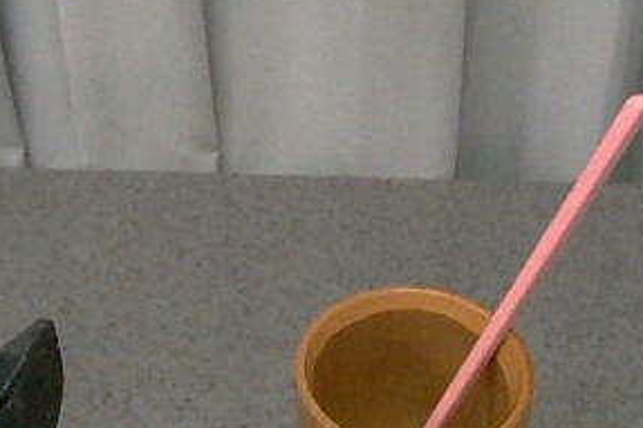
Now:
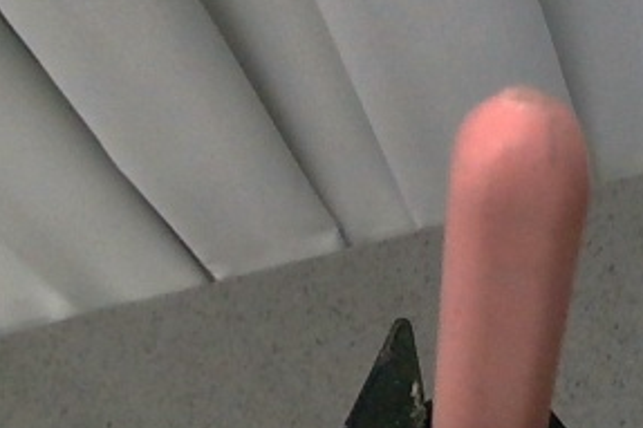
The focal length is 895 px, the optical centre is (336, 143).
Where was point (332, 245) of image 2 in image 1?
[16, 162]
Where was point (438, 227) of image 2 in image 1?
[95, 169]
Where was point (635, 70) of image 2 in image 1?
[262, 97]
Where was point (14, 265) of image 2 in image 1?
out of view
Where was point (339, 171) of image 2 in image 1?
[38, 103]
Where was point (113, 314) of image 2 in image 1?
out of view
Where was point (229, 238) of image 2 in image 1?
out of view
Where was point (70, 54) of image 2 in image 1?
out of view
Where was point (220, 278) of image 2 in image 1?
out of view
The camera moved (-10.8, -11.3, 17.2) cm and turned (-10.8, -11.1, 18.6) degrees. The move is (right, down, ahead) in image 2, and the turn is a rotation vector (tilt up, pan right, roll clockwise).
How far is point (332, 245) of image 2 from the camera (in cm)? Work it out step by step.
Match in image 1: (16, 162)
Lens distortion: small
Without the rotation = (16, 162) rotated by (10.8, 11.1, -18.6) degrees = (193, 68)
Disparity in y = 68 - 245 = -177 px
Pixels from centre = 68 - 143 = -75 px
Depth = (focal length * move down - pixels from centre * move ahead) / disparity = (895 * (-11.3) - (-75) * 17.2) / (-177) = (-10113.5 - (-1290)) / (-177) = -8823.5 / (-177) = 49.9 cm
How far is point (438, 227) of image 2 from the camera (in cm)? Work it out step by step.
Match in image 1: (95, 169)
Lens distortion: small
Without the rotation = (95, 169) rotated by (10.8, 11.1, -18.6) degrees = (264, 50)
Disparity in y = 50 - 227 = -177 px
Pixels from centre = 50 - 143 = -93 px
Depth = (focal length * move down - pixels from centre * move ahead) / disparity = (895 * (-11.3) - (-93) * 17.2) / (-177) = (-10113.5 - (-1599.6)) / (-177) = -8513.9 / (-177) = 48.1 cm
